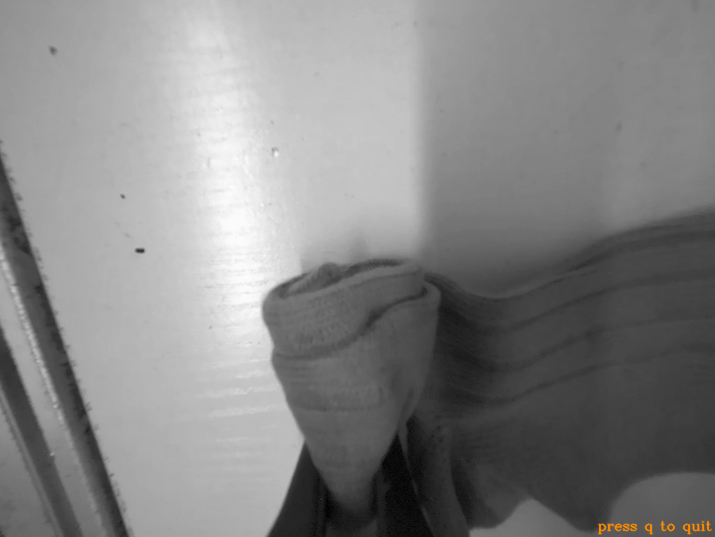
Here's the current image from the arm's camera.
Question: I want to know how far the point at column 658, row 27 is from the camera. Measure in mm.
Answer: approximately 80 millimeters

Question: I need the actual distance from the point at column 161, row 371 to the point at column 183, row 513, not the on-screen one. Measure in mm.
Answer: approximately 59 millimeters

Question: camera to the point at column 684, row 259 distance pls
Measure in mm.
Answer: approximately 93 millimeters

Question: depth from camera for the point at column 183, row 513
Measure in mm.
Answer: approximately 117 millimeters

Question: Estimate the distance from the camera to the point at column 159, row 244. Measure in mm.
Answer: approximately 88 millimeters

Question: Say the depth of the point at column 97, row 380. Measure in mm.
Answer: approximately 100 millimeters

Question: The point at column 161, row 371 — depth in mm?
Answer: approximately 100 millimeters

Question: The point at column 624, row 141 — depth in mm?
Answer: approximately 87 millimeters

